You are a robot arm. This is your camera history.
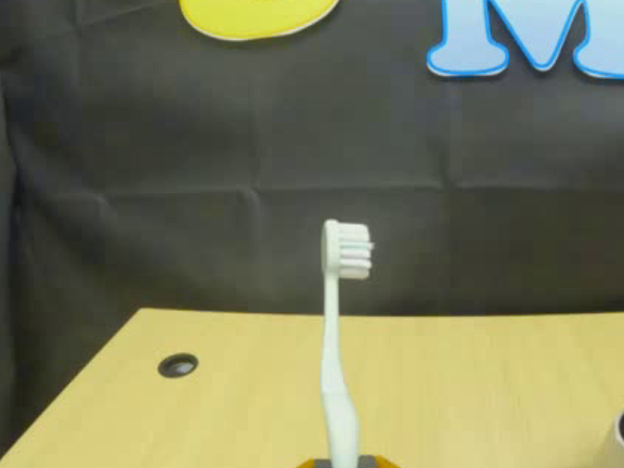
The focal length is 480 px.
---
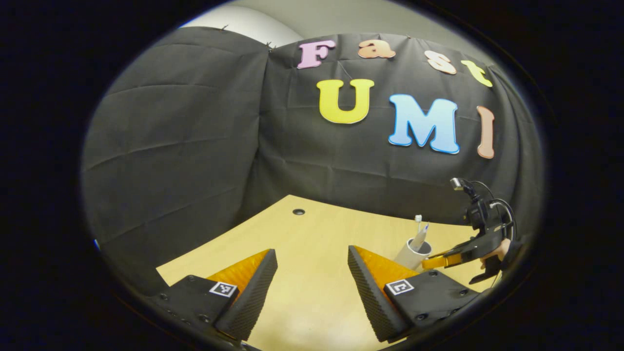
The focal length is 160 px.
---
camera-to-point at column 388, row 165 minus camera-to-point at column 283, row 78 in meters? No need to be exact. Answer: -0.15
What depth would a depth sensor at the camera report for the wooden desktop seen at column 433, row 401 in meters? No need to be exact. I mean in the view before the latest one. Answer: 0.51
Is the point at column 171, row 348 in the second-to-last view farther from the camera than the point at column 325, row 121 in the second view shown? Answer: no
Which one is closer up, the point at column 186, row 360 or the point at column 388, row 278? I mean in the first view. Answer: point at column 186, row 360
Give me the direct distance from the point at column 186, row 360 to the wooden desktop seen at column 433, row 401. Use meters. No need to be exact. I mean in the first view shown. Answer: 0.37
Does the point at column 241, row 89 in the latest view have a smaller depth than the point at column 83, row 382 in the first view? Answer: no
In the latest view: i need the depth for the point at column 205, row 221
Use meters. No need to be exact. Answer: 0.77
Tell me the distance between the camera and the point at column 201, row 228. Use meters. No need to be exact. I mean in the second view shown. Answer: 0.74
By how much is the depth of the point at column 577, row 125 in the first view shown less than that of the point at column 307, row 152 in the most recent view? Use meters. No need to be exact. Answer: 0.33
